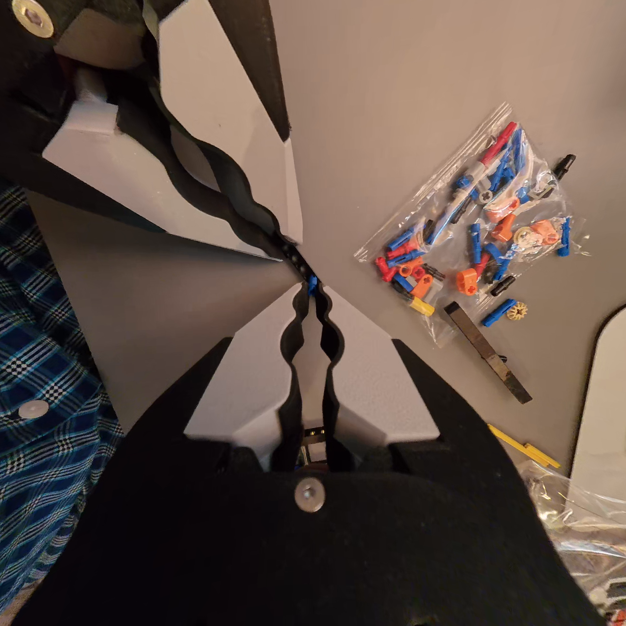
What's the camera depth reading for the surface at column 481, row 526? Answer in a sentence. Measured from the camera, the surface at column 481, row 526 is 4.6 cm away.
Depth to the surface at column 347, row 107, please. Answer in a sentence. The camera's distance to the surface at column 347, row 107 comes out to 13.9 cm.
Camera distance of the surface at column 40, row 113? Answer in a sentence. The surface at column 40, row 113 has a depth from the camera of 7.1 cm.
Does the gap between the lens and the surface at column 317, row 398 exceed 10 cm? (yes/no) Yes.
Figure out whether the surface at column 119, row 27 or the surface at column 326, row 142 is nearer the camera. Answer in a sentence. From the camera's viewpoint, the closer of the surface at column 326, row 142 and the surface at column 119, row 27 is the surface at column 119, row 27.
